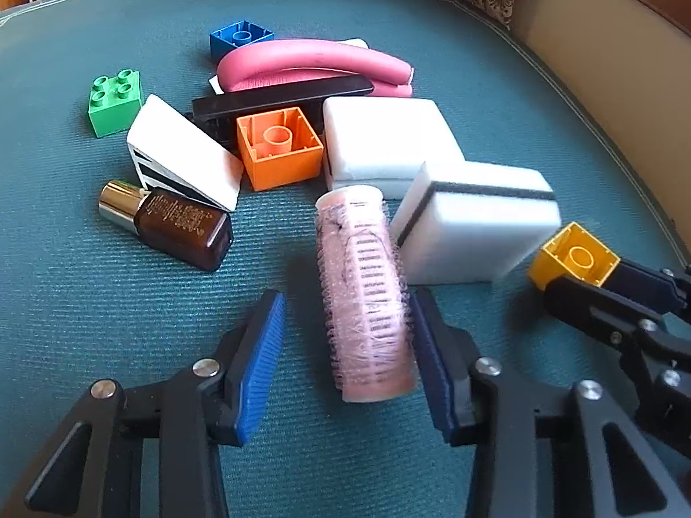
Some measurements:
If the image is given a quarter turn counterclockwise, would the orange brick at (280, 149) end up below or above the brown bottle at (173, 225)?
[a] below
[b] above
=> [b] above
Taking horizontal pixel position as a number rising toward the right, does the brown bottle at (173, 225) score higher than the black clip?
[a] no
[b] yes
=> [a] no
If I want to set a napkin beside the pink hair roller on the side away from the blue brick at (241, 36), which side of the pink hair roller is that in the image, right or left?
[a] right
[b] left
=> [a] right
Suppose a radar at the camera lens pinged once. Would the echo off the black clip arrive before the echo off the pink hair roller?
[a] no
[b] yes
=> [a] no
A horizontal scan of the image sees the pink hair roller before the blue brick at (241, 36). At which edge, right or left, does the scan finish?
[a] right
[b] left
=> [b] left
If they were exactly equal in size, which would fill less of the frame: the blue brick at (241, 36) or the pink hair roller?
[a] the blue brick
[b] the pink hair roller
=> [a] the blue brick
